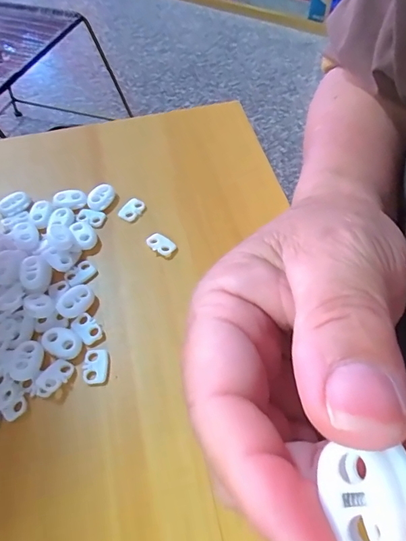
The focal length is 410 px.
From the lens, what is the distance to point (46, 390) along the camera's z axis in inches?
8.11

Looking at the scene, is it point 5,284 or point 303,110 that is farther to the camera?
point 303,110

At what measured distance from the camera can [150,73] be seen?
140.0 cm

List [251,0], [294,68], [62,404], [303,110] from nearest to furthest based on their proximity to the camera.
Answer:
1. [62,404]
2. [303,110]
3. [294,68]
4. [251,0]

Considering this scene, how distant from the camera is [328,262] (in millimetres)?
107

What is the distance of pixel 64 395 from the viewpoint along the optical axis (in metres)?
0.209

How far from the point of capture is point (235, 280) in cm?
12.0

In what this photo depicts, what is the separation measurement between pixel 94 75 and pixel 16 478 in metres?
1.517

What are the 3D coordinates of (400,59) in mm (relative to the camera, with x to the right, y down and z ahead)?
(99, -105, 207)

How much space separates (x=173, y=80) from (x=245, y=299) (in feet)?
4.613

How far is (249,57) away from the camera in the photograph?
1.402 m

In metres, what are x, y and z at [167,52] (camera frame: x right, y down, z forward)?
(-0.124, -0.762, 1.452)

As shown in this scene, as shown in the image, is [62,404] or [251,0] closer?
[62,404]

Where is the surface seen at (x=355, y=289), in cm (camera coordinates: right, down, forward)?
(3.5, 0.4, 9.7)

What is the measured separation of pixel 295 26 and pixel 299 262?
1.765 meters

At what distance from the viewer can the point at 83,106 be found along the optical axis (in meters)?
1.285

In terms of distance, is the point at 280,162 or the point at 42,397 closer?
the point at 42,397

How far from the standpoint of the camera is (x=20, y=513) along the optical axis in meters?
0.183

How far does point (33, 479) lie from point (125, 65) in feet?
4.878

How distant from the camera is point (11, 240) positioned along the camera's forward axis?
256 mm

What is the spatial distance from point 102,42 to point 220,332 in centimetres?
174.0

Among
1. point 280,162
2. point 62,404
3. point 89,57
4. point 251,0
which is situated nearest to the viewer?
point 62,404
